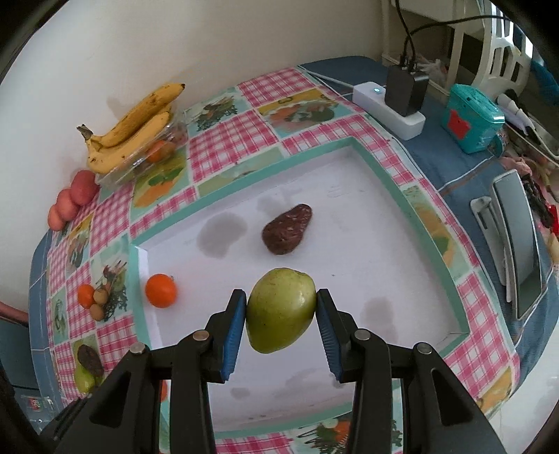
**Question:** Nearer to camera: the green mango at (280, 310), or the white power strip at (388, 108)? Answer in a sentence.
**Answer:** The green mango is closest.

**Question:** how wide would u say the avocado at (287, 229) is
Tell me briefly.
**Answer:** Close to 3.0 centimeters.

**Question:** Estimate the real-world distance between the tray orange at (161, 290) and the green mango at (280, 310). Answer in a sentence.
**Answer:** My estimate is 14.4 centimeters.

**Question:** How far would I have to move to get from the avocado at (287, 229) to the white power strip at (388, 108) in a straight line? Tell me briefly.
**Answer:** ~22.1 centimeters

